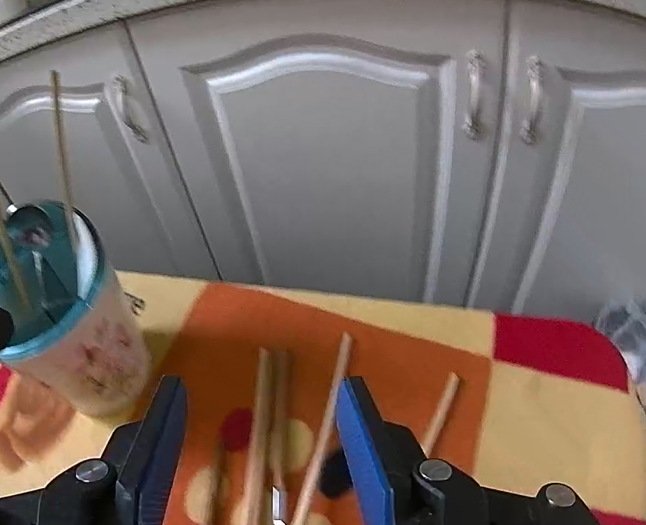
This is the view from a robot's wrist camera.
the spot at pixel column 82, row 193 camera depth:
0.677 m
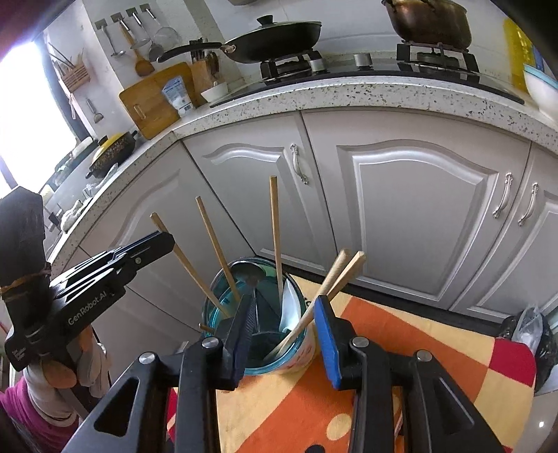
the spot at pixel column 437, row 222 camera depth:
0.374 m
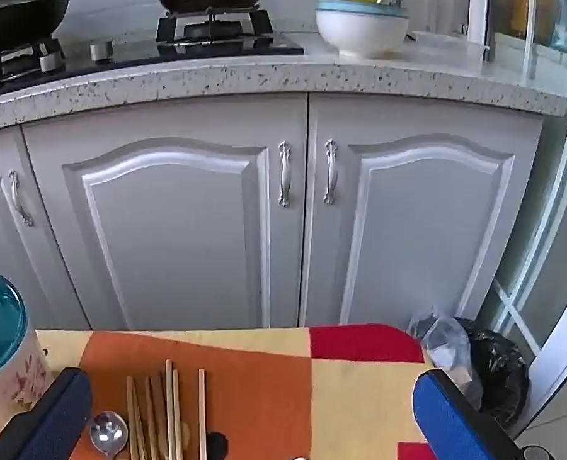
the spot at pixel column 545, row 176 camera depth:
0.648 m
